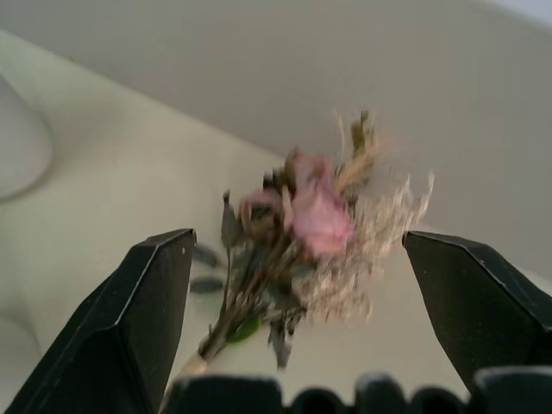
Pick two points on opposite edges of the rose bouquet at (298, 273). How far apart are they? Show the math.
Actual size ≈ 10.8 cm
Opposite edges: (250, 195), (326, 318)
Size in the image = √((326 - 250)² + (318 - 195)²) = 145 px
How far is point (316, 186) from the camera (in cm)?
22.5
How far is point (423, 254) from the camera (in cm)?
9.4
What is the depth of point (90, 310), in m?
0.06
